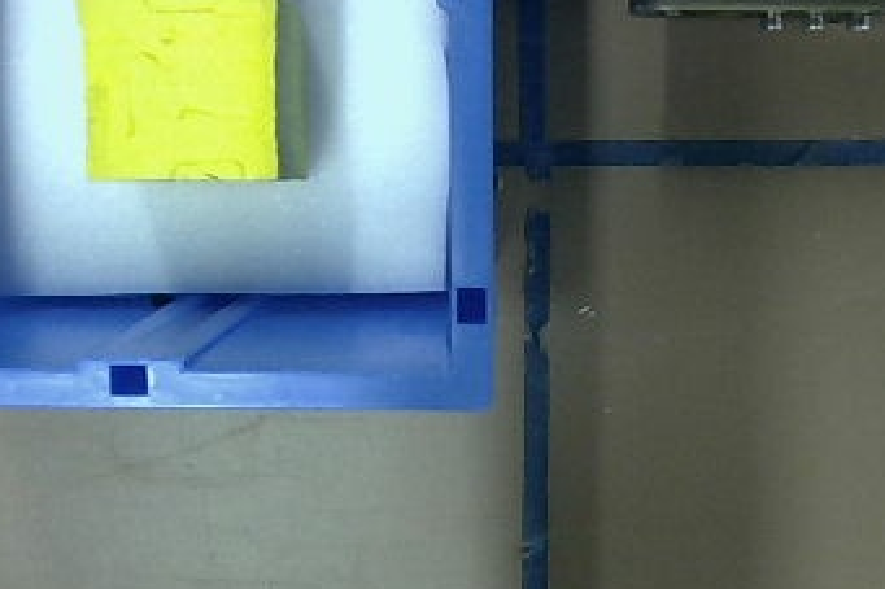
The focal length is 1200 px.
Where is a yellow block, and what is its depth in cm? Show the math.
Pixel: (182, 58)
Edge pixels: (88, 84), (272, 81)
Apparent size = sqrt((272 - 88)^2 + (84 - 81)^2) = 184 px
Actual size ≈ 5.9 cm
Depth = focal length * actual size / apparent size = 1200 * 5.9 / 184 = 38.5 cm
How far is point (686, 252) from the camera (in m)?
0.467
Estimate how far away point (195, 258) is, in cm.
43.6
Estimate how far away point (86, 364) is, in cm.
35.7
